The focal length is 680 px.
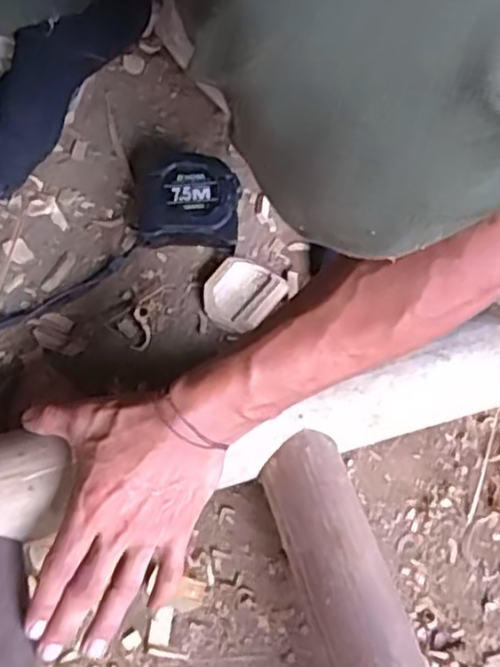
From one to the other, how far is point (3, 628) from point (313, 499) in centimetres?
20.9

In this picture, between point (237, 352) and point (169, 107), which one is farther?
point (169, 107)

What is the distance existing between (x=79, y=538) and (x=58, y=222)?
29.6 cm

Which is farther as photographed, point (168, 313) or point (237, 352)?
point (168, 313)

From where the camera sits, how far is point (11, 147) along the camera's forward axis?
0.563m

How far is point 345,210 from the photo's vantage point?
0.683 ft

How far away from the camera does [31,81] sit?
547 millimetres

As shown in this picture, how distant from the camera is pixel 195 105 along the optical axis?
0.644m

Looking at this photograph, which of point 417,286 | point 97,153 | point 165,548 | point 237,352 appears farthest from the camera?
point 97,153

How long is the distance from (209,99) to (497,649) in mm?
518

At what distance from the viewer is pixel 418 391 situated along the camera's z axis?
1.591ft

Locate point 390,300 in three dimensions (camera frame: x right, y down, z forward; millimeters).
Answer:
(71, -17, 351)

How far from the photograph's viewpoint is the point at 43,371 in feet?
1.755

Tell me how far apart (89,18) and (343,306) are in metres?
0.350

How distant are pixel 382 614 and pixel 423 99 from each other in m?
0.338

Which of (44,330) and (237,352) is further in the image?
(44,330)

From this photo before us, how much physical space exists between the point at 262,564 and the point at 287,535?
2.45 inches

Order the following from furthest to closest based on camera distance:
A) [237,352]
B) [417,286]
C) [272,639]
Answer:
[272,639], [237,352], [417,286]

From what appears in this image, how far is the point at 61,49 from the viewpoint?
1.755ft

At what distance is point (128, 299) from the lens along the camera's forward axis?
56.8 centimetres

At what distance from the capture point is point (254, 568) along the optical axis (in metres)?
0.506

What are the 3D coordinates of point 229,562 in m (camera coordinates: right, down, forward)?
(-0.016, 0.168, 0.506)

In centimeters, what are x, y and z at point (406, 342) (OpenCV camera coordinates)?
(8.2, 0.4, 36.6)
